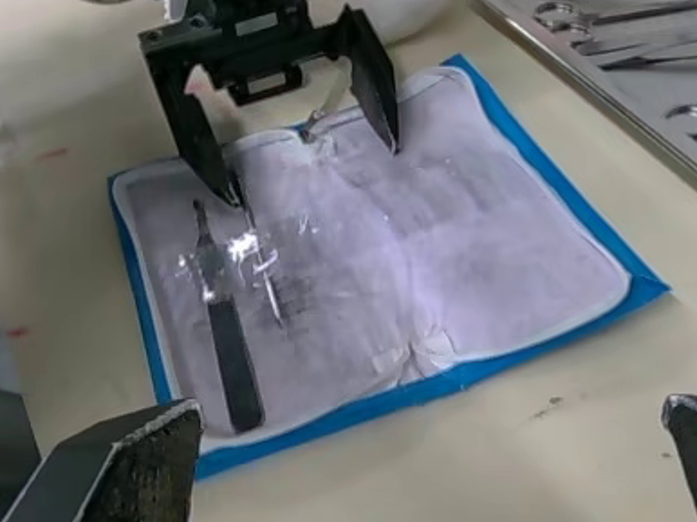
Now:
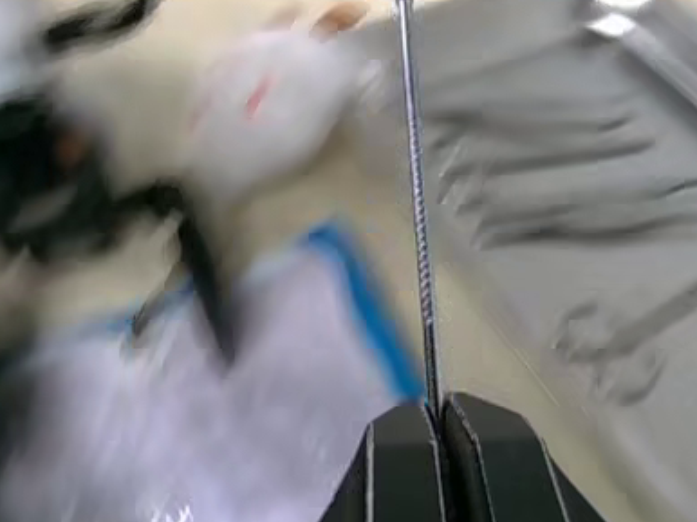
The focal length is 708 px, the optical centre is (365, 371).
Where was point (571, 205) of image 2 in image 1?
[664, 41]
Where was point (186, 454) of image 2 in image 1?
[358, 200]
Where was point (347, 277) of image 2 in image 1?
[477, 90]
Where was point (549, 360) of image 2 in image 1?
[657, 138]
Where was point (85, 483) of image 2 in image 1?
[279, 219]
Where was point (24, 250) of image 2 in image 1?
[220, 71]
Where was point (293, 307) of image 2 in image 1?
[434, 110]
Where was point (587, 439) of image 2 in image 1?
[693, 189]
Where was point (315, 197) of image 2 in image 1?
[444, 43]
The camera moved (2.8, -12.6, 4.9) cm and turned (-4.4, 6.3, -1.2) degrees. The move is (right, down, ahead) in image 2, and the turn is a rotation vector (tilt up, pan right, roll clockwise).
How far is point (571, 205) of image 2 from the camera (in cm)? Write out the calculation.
In image 1: (664, 41)
Lens distortion: small
With the camera's turn undone = (664, 41) rotated by (4.4, -6.3, 1.2) degrees = (593, -7)
Shift in y = -7 - 205 = -212 px
Pixels from centre = -7 - 371 = -378 px
Depth = (focal length * move down - pixels from centre * move ahead) / shift = (708 * (-12.6) - (-378) * 4.9) / (-212) = (-8920.8 - (-1852.2)) / (-212) = -7068.6 / (-212) = 33.3 cm
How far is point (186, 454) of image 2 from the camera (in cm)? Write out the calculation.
In image 1: (358, 200)
Lens distortion: small
With the camera's turn undone = (358, 200) rotated by (4.4, -6.3, 1.2) degrees = (283, 139)
Shift in y = 139 - 454 = -315 px
Pixels from centre = 139 - 371 = -232 px
Depth = (focal length * move down - pixels from centre * move ahead) / shift = (708 * (-12.6) - (-232) * 4.9) / (-315) = (-8920.8 - (-1136.8)) / (-315) = -7784 / (-315) = 24.7 cm
